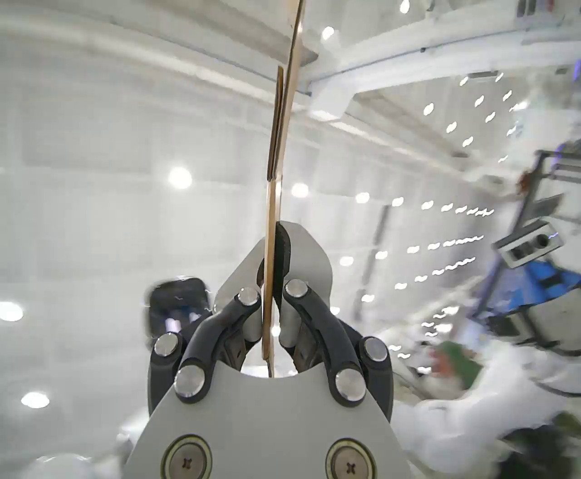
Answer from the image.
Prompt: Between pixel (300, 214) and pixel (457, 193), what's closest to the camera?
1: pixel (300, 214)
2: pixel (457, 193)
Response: 1: pixel (300, 214)

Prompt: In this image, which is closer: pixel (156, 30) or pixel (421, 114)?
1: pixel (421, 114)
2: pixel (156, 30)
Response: 2: pixel (156, 30)

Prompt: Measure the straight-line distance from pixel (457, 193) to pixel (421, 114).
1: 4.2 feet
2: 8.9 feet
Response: 2: 8.9 feet

